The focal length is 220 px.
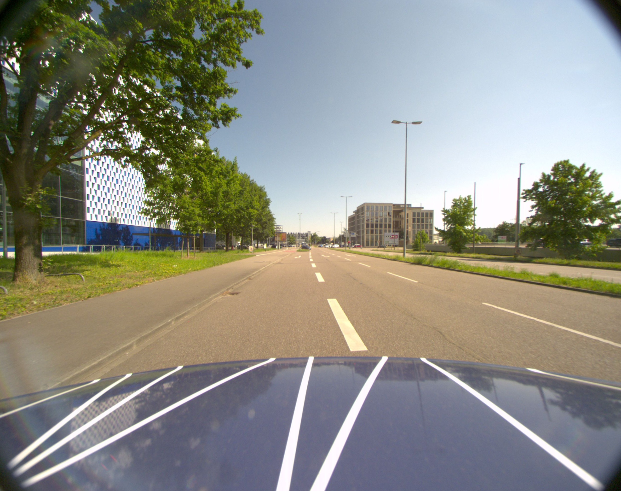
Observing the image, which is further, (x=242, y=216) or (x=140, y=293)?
(x=242, y=216)

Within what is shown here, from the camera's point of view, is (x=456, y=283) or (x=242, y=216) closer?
(x=456, y=283)

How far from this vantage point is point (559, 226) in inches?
876

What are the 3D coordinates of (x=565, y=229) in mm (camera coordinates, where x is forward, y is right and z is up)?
(22339, 25963, 1893)

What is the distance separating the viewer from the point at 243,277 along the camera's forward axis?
11102 millimetres

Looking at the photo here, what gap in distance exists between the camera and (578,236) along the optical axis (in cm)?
2178

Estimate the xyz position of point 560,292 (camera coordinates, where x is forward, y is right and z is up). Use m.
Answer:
(6.69, 7.63, -1.35)

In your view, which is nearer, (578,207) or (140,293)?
(140,293)

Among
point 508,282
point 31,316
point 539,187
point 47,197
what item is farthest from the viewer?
point 539,187

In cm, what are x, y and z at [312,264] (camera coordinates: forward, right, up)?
(1792, 6, -137)

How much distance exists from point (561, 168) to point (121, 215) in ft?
177

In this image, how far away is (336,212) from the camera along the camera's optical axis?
239 ft

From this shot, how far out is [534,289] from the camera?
287 inches

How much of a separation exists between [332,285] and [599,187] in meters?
31.0

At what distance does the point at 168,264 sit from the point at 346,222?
3979 centimetres

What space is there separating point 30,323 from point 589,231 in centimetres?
3714

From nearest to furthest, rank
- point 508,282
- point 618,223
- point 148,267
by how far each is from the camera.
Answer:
point 508,282 → point 148,267 → point 618,223

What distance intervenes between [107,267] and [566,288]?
754 inches

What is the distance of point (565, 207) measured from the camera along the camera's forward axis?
73.8 ft

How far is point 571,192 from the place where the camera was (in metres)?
22.5

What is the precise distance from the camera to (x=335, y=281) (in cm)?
994

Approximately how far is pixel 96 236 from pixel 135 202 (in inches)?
335

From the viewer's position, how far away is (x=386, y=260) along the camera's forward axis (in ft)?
66.1
